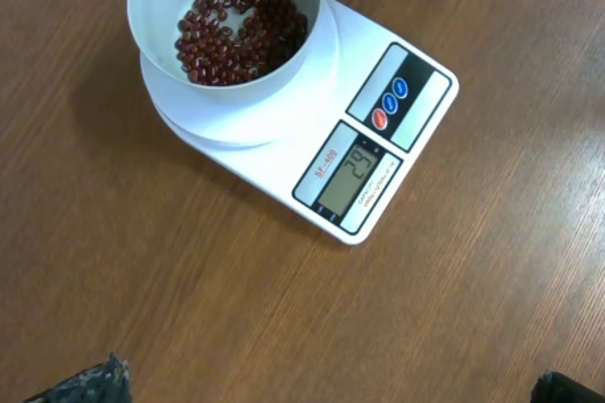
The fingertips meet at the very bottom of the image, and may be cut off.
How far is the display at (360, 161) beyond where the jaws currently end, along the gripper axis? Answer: Around 23.7 cm
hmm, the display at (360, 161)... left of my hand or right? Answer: Right
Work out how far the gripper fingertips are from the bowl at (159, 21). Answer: Around 28.6 cm
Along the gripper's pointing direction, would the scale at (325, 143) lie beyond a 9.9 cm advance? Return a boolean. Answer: True
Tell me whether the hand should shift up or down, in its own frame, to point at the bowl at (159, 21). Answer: Up
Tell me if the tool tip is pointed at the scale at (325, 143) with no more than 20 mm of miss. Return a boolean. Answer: True
